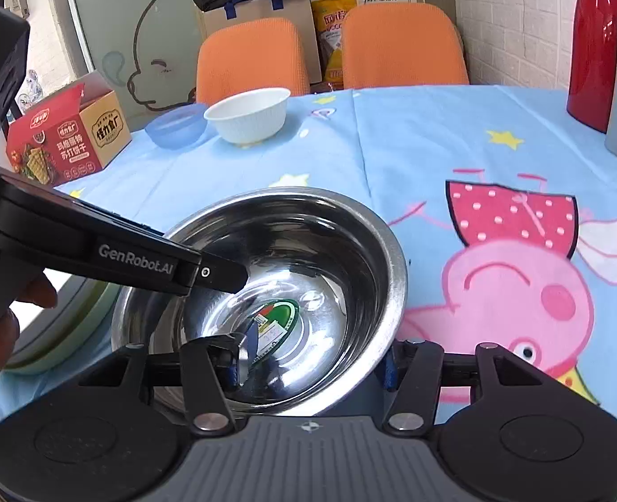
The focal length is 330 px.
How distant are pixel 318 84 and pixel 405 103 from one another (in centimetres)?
79.5

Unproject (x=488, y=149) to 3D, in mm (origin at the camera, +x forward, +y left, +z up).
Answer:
(298, -187, 105)

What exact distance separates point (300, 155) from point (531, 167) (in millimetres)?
239

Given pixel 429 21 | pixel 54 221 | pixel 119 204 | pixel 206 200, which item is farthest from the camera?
pixel 429 21

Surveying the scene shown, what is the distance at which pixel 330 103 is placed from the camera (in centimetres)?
46.2

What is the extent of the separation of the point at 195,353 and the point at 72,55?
2.02m

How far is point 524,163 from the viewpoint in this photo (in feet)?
0.88

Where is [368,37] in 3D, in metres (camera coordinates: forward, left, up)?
(0.787, -0.168, 0.599)

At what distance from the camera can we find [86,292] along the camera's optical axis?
0.19m

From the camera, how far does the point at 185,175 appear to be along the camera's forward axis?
1.187 feet

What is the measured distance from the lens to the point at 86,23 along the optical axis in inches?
43.88

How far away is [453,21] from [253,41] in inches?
33.55

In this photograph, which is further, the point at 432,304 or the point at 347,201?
the point at 432,304

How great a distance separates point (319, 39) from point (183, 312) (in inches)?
48.74

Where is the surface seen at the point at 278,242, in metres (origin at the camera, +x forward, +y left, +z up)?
(0.177, 0.016, 0.005)

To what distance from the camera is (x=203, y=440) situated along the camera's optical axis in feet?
0.17

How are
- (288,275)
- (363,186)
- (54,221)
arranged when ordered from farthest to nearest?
(363,186)
(288,275)
(54,221)

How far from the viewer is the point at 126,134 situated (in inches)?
20.52

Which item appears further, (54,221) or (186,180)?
(186,180)

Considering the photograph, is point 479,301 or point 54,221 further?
point 479,301

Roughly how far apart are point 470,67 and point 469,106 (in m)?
0.89

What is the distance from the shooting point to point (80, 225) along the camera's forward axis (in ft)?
0.26

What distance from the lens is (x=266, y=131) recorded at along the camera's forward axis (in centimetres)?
38.0
